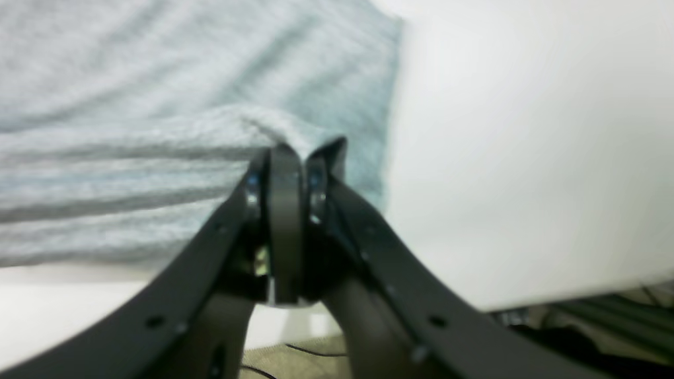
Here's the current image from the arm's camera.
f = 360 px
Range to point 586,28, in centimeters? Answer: 21.5 cm
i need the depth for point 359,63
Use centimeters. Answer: 20.5 cm
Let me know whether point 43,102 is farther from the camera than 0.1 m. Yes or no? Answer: Yes
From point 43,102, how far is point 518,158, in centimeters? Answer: 25.4 cm
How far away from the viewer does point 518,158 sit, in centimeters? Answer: 20.9 cm
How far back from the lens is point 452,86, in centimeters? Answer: 20.9 cm
